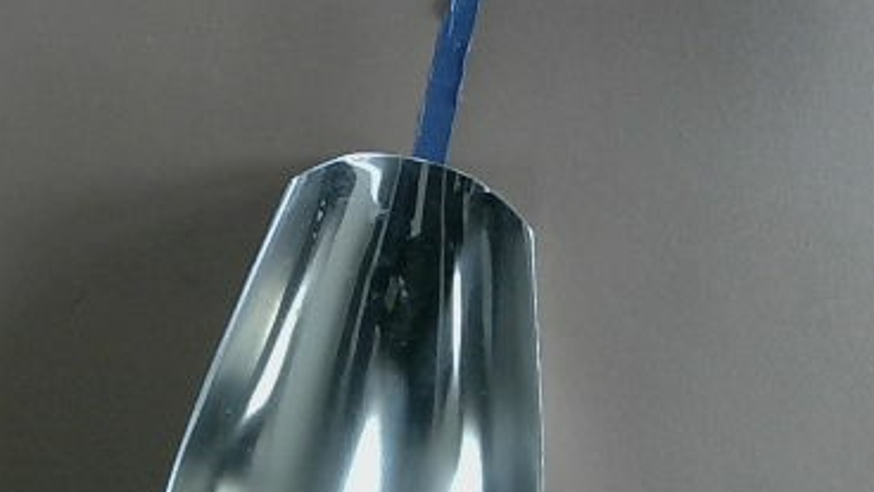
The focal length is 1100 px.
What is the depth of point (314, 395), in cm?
30.0
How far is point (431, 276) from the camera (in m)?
0.312
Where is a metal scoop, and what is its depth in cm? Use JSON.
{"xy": [359, 424], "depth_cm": 30.1}
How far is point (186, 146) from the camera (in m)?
0.328
